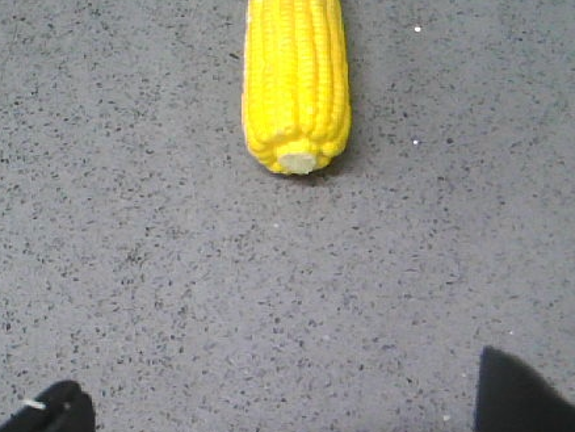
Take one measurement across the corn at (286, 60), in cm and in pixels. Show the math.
Real size ~ 4.9 cm
Edge pixels: (244, 60), (345, 60)
Size in pixels = 345 - 244 = 101 px
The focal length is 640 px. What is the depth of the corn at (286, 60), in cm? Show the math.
Depth = focal length * real size / size in pixels = 640 * 4.9 / 101 = 31.0 cm
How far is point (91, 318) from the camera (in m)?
0.283
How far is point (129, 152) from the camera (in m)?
0.329
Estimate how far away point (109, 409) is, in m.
0.264
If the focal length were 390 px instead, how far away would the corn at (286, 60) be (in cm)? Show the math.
Depth = focal length * real size / size in pixels = 390 * 4.9 / 101 = 18.9 cm
